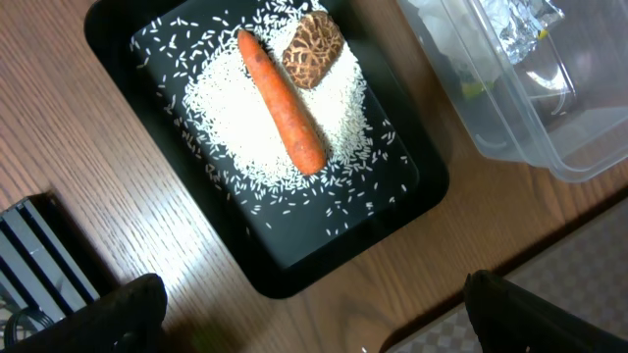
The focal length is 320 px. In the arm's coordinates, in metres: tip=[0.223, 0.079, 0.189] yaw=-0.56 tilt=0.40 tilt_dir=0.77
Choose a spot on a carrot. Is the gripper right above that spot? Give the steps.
Carrot: pixel (282, 101)
Where the gripper would land: (293, 199)
Error right in the image ≈ -0.010 m
Error up in the image ≈ 0.084 m
Image right, in the arm's axes = (cos(yaw), sin(yaw)) = (cos(-0.56), sin(-0.56)) = (0.847, -0.531)
Image up, in the arm's axes = (-sin(yaw), cos(yaw)) = (0.531, 0.847)
Move = error right · image right + error up · image up = -0.010 · (0.847, -0.531) + 0.084 · (0.531, 0.847) = (0.036, 0.076) m
Goal = tip + move = (0.223, 0.079) + (0.036, 0.076) = (0.259, 0.155) m
Distance to move = √(0.036² + 0.076²) = 0.084 m
Lined up (within 0.02 m)? 0.084 ≥ 0.02, so no
